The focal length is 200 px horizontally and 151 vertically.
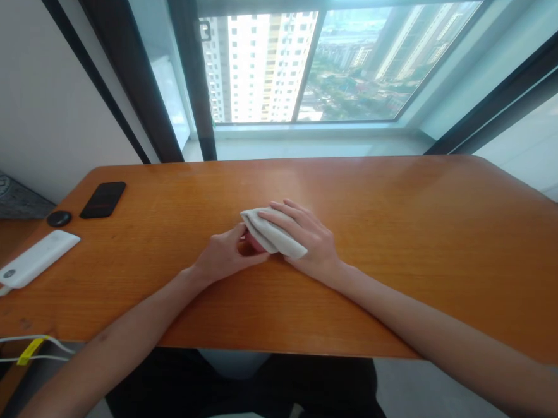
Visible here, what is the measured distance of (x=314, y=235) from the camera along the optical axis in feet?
0.979

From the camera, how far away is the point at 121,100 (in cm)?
43.0

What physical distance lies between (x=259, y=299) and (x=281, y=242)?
0.517ft

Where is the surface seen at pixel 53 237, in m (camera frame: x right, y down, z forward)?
(-0.489, 0.083, 0.319)

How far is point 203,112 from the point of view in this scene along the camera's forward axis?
58.3 centimetres

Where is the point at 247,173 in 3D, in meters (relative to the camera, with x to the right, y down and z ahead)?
(-0.096, -0.139, 0.580)

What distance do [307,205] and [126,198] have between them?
487mm

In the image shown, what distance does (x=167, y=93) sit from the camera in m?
1.462

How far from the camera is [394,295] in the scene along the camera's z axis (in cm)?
31.0

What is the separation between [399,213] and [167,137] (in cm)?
73.6

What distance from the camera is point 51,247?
0.303m

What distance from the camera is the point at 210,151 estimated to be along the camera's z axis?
2.325 feet

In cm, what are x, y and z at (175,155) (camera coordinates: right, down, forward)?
(-39.1, -27.4, 67.9)

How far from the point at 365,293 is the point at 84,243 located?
554 millimetres

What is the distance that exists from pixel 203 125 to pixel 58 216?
54.9 centimetres

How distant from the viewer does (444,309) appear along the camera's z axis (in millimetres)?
371

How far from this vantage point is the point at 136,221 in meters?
0.410

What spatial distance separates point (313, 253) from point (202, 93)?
643mm
